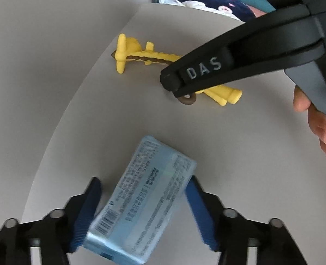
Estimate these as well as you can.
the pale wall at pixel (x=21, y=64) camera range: 8.2 cm
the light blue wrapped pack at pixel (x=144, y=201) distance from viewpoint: 9.3 cm
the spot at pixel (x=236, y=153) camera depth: 13.8 cm
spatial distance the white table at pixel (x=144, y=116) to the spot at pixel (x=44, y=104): 9.0 cm
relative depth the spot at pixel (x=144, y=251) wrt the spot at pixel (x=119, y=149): -5.2 cm
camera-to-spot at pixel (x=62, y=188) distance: 11.3 cm
